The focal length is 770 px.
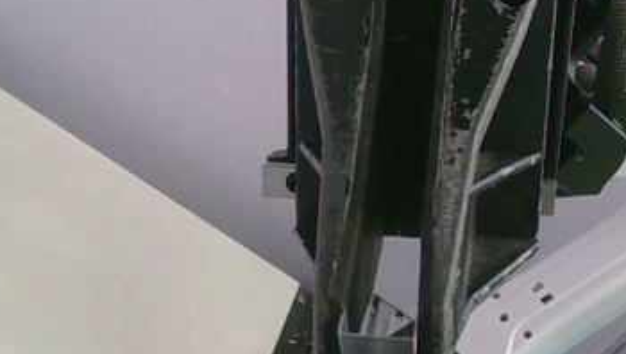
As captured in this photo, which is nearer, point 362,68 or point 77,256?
point 362,68

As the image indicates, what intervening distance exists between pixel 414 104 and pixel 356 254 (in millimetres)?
56

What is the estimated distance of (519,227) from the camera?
18.7cm

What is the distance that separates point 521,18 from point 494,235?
54 millimetres

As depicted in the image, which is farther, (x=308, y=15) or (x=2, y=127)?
(x=2, y=127)

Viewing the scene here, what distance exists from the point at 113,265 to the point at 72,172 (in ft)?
0.388

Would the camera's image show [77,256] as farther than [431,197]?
Yes

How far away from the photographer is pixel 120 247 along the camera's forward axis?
0.642m

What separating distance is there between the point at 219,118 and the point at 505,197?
0.608 meters

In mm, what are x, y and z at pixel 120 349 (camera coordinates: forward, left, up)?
(541, 133, -121)

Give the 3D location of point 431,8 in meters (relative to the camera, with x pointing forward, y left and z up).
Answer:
(0.177, -0.027, 0.037)

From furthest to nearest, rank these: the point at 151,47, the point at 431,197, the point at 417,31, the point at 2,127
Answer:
the point at 151,47 → the point at 2,127 → the point at 417,31 → the point at 431,197

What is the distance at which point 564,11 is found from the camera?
197 mm

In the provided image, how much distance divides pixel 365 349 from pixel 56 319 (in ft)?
1.469

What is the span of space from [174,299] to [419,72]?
0.482 m

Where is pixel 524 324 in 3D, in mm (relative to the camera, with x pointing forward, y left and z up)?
(461, -131, -91)

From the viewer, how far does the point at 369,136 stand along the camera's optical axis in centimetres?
14.9

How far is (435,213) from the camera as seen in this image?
0.133m

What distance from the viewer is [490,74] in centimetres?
15.2

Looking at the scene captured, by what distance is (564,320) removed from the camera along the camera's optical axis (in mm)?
460

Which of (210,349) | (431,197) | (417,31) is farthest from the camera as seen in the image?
(210,349)

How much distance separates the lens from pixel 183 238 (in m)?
0.707

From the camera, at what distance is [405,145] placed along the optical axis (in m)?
0.181
